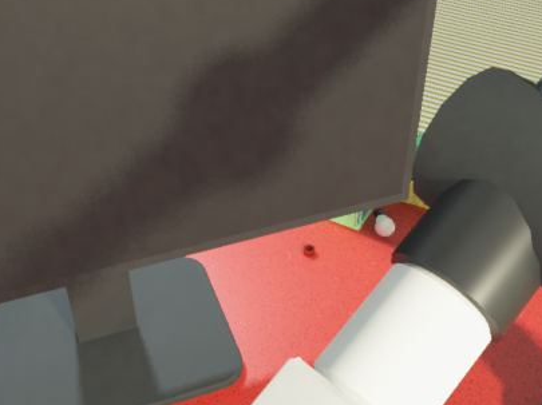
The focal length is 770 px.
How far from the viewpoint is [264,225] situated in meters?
0.705

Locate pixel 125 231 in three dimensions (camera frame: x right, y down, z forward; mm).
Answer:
(-122, 24, 652)

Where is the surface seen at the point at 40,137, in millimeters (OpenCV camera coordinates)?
(-168, -48, 567)

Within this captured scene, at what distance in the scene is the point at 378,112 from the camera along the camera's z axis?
66.8cm

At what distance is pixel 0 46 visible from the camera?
0.513 meters

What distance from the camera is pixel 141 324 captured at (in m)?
0.748

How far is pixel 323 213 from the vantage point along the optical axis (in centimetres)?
72.4

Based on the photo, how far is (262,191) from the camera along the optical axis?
0.679m

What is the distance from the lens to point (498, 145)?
0.322 meters

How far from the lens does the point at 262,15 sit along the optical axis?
22.33 inches

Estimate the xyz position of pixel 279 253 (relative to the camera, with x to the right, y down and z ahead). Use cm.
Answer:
(0.9, 5.4, 83.4)

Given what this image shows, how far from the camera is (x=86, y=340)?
732mm
